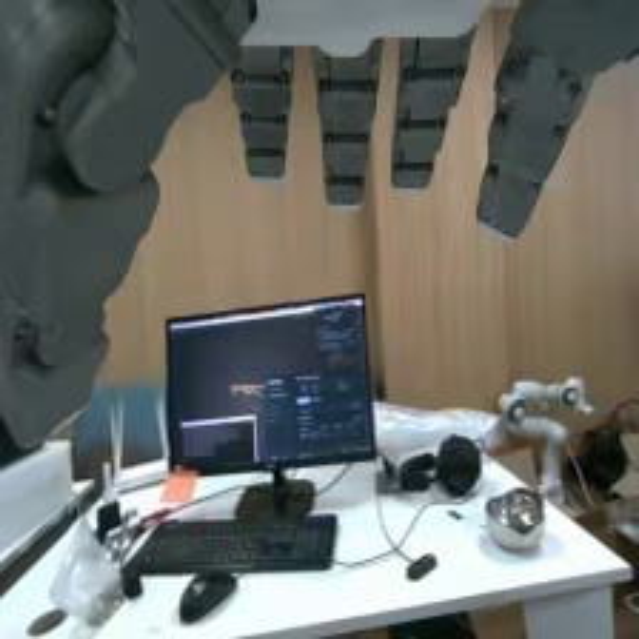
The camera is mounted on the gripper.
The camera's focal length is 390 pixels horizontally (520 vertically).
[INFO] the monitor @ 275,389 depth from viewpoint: 1.035 m
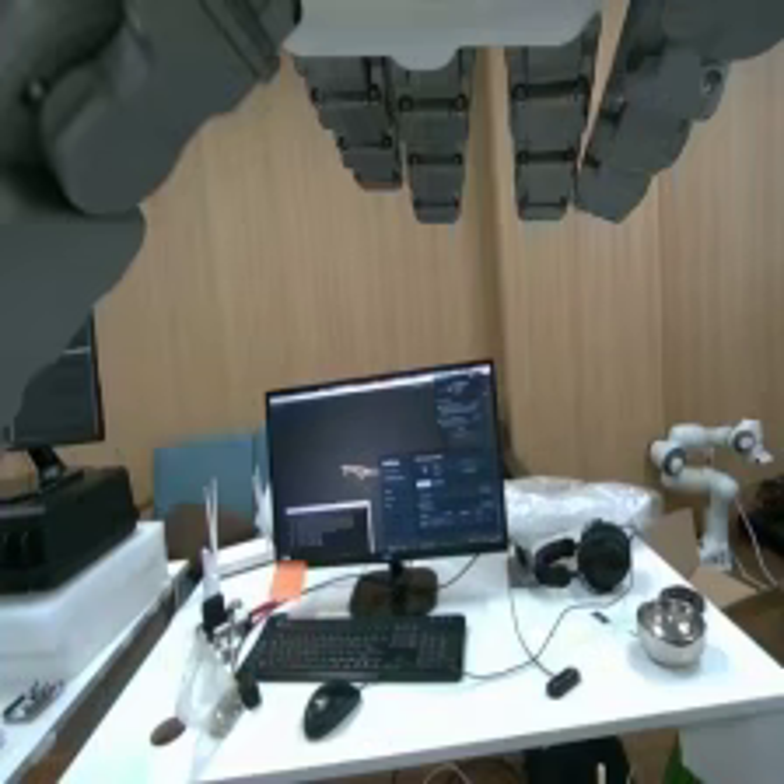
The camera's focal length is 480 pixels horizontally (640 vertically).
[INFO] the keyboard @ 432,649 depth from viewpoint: 0.936 m
